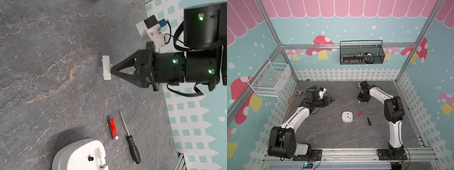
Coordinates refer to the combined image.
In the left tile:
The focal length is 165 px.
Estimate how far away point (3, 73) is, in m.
0.224
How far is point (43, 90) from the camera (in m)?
0.268
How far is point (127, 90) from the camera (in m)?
0.489
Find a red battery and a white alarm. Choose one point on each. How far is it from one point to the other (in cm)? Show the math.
Red battery: pixel (113, 128), depth ~ 38.4 cm
White alarm: pixel (73, 168), depth ~ 24.3 cm
Offset across the image ~ 6.3 cm
Depth offset = 38.4 - 24.3 = 14.1 cm
Total distance = sqrt(offset across the image**2 + depth offset**2) = sqrt(6.3**2 + 14.1**2) = 15.4 cm
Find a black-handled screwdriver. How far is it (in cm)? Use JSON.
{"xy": [130, 142], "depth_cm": 43.1}
